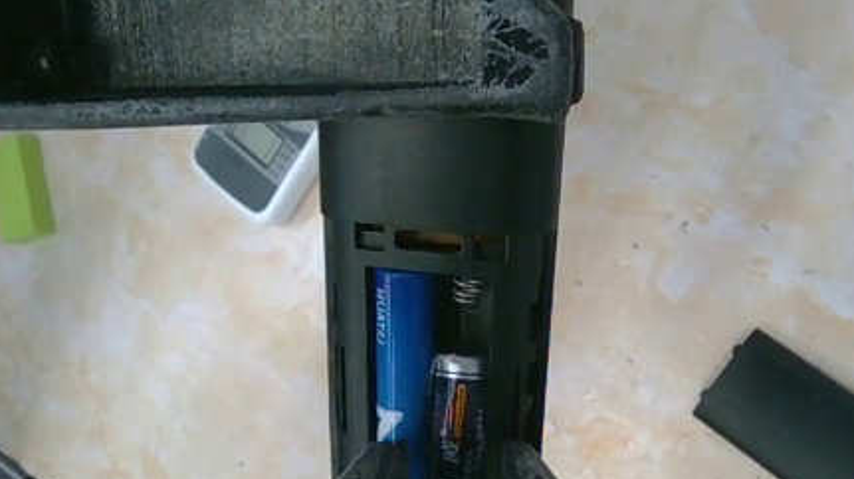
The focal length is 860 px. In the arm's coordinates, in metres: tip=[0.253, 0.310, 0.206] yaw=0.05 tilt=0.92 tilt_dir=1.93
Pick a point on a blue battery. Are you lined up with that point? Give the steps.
Blue battery: pixel (405, 289)
Going straight down, the gripper lands at: (449, 454)
Gap right in the picture ≈ -0.004 m
Gap up in the picture ≈ 0.028 m
Picture right, in the arm's axes = (cos(yaw), sin(yaw)) = (cos(0.05), sin(0.05)) = (0.999, 0.050)
Picture up, in the arm's axes = (-sin(yaw), cos(yaw)) = (-0.050, 0.999)
Move = gap right × picture right + gap up × picture up = -0.004 × (0.999, 0.050) + 0.028 × (-0.050, 0.999) = (-0.005, 0.028) m
Target = tip + move = (0.253, 0.310) + (-0.005, 0.028) = (0.248, 0.338) m
Distance to move = √((-0.005)² + 0.028²) = 0.028 m
Lined up (within 0.02 m)? 0.028 ≥ 0.02, so no
